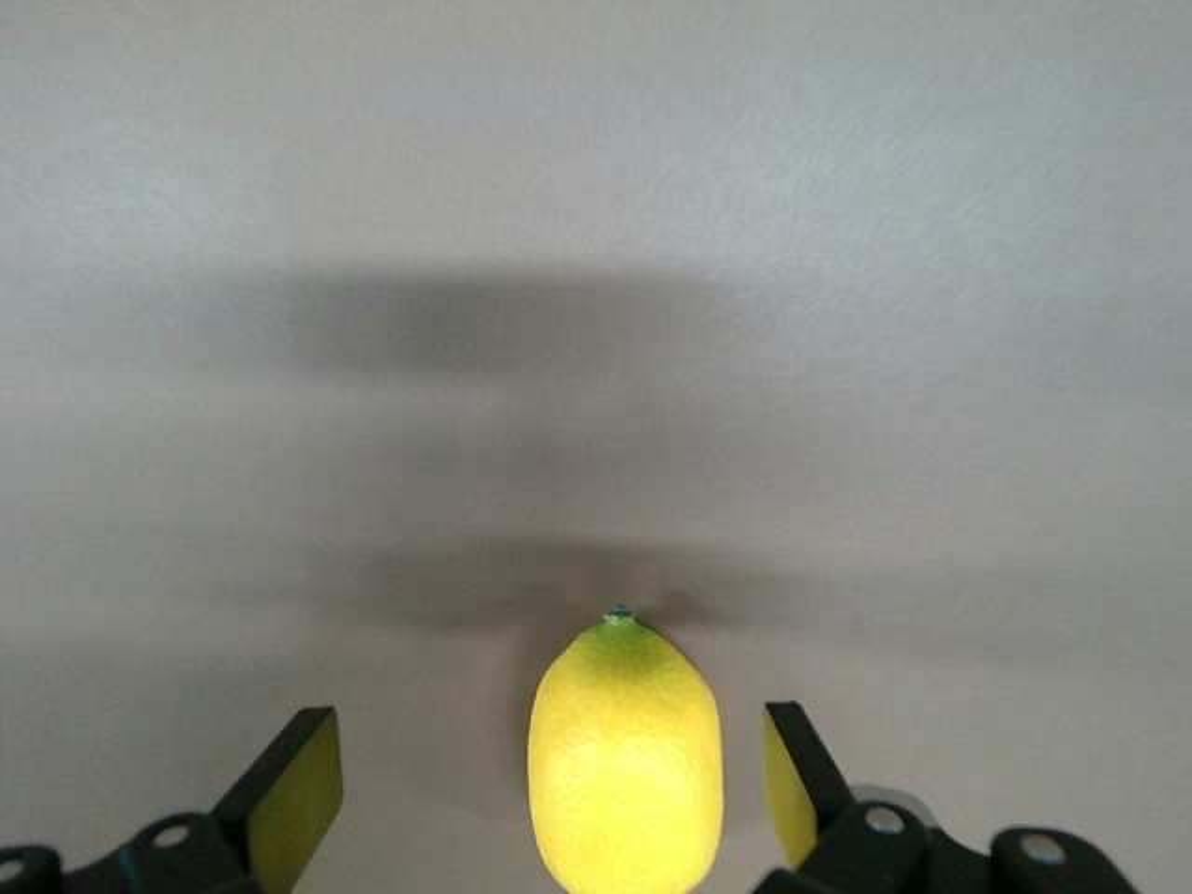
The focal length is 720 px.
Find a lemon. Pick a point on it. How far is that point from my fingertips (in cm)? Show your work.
Where the fingertips would meet: at (552, 712), depth ≈ 16.4 cm
Lemon: at (626, 768), depth ≈ 19.5 cm
Ahead = object depth - fingertip depth = 19.5 - 16.4 = 3.1 cm
Right of the fingertips ≈ 1.8 cm
Down from the fingertips ≈ 2.7 cm
Total distance = √(ahead² + right² + down²) = √(3.1² + 1.8² + 2.7²) = 4.5 cm
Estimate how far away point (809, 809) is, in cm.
11.5
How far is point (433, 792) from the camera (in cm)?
26.3
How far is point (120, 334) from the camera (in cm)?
23.1
